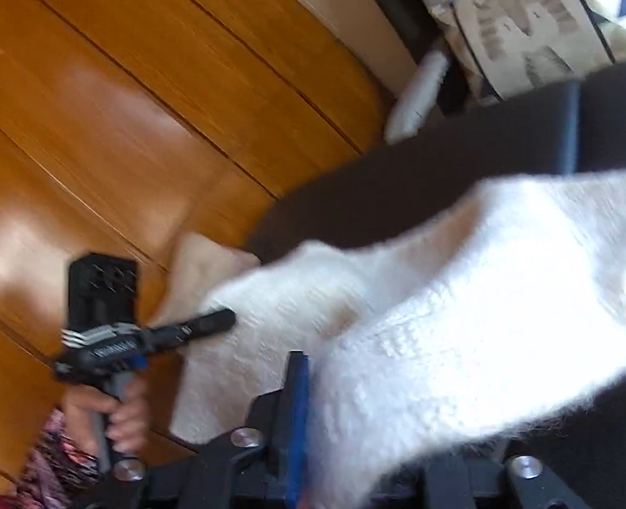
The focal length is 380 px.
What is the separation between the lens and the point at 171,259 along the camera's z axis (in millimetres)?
1011

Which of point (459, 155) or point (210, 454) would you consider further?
point (459, 155)

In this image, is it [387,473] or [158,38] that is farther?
[158,38]

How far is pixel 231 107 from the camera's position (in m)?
1.157

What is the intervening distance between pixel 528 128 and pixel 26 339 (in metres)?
1.138

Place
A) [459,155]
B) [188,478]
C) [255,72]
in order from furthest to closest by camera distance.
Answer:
[255,72]
[459,155]
[188,478]

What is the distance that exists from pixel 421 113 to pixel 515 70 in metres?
0.270

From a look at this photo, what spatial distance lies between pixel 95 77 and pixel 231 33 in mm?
514

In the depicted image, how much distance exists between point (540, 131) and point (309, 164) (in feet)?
3.221

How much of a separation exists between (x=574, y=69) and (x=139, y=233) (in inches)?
46.03

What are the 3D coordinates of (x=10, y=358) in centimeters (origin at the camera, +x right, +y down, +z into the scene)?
(-78.8, 26.4, 72.2)

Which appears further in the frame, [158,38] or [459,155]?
[158,38]

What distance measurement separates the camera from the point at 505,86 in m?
0.780

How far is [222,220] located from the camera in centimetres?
110.8

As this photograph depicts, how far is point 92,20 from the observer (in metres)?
0.898

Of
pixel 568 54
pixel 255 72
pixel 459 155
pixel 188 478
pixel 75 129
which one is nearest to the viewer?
pixel 188 478

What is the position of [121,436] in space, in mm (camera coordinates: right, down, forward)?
(-153, 143, 249)

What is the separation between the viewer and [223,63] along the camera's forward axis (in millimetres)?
1151

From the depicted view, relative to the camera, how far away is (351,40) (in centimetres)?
139.9

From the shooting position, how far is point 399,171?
580 millimetres

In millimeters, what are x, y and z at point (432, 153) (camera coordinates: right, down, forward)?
(176, -150, 530)

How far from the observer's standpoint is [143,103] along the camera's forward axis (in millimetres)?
998

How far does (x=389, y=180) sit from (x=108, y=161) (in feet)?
2.607
